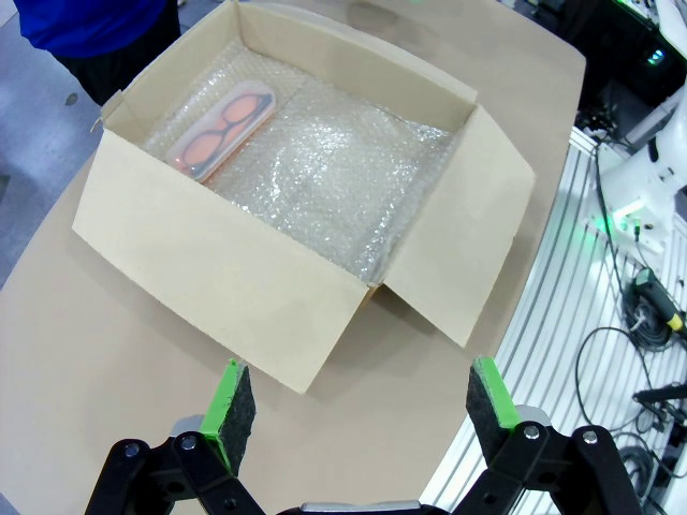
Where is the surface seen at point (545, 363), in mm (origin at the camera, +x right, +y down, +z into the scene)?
(346, 170, 588)

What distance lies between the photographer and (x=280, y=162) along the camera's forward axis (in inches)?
18.29

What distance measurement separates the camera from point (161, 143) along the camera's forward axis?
17.72 inches

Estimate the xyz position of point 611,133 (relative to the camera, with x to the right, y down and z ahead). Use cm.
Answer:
(144.9, -70.1, 166.7)

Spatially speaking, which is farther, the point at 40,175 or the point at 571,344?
the point at 40,175

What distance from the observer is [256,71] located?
0.500 meters

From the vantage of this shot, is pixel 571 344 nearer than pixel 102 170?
No

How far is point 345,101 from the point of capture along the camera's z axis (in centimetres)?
50.0

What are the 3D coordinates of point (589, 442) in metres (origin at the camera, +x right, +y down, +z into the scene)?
(0.071, 0.051, 0.087)

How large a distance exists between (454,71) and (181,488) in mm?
639

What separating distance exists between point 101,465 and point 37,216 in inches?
59.00

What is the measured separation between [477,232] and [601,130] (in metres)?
1.870

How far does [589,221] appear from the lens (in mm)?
680

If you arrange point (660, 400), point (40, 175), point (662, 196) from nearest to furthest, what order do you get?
point (660, 400), point (662, 196), point (40, 175)

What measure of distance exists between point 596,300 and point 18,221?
2.056 m

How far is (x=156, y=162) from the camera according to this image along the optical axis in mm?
355

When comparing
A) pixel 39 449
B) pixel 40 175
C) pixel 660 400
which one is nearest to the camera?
pixel 39 449

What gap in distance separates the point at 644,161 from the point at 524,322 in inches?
15.83

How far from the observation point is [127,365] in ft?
1.263

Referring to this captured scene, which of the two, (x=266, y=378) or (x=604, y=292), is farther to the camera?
(x=604, y=292)

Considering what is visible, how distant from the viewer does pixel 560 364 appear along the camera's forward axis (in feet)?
1.931

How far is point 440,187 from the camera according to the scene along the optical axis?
36.4 centimetres

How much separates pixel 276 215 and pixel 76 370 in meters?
0.309
